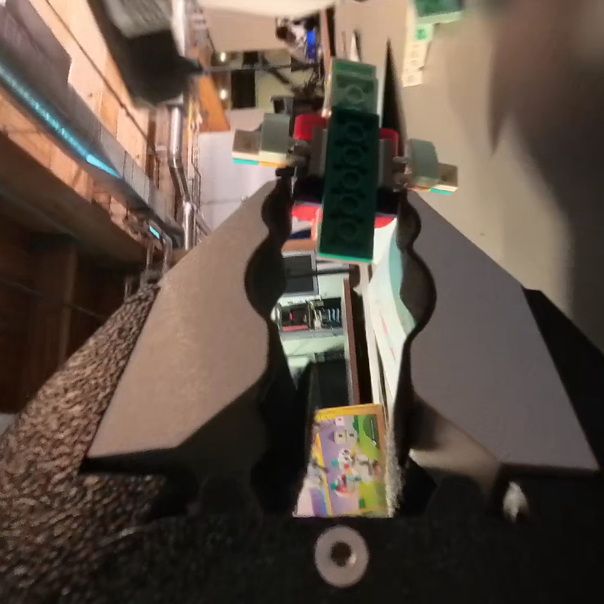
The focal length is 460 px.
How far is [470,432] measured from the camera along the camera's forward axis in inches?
2.67

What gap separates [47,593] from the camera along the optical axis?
0.184 ft

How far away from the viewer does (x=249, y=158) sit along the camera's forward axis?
0.431ft

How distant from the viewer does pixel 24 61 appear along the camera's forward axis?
2.841 m

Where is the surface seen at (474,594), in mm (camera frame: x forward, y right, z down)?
(50, 18, 29)

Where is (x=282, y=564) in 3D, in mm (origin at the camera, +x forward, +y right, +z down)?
(54, -2, 27)

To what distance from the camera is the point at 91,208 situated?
13.934ft

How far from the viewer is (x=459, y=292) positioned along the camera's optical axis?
9.1cm

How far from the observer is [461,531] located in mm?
55

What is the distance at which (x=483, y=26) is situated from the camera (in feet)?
0.413

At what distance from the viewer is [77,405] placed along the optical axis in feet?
0.248

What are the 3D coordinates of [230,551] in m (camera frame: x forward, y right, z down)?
(0.055, -0.007, 0.026)
